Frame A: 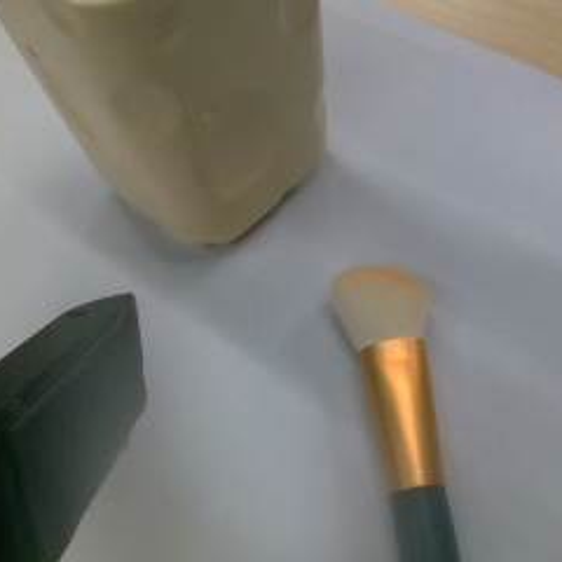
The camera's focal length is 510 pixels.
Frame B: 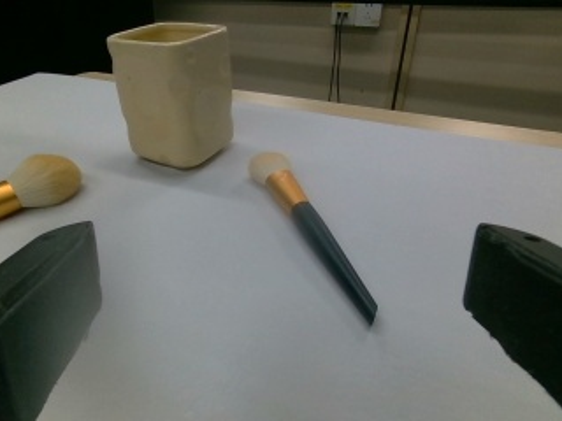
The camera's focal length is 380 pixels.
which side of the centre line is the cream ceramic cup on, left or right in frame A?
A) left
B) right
A)
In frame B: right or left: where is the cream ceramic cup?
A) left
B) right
A)
